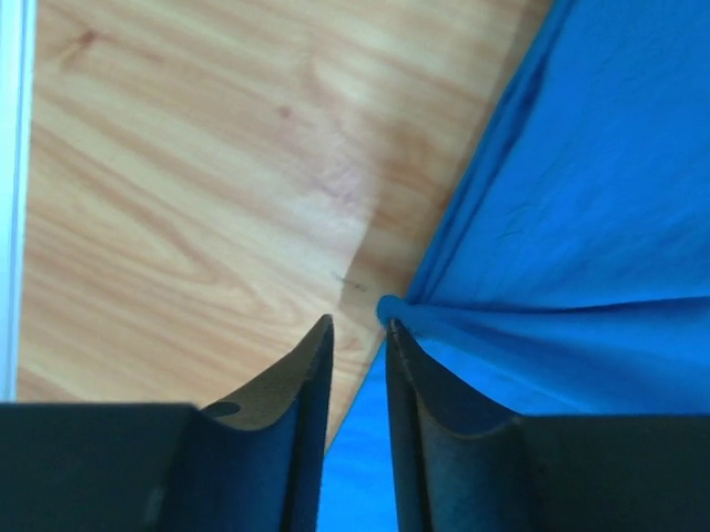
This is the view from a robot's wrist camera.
**I need to center on the blue cloth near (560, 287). Shift left or right?
(A) right
(B) left**
A

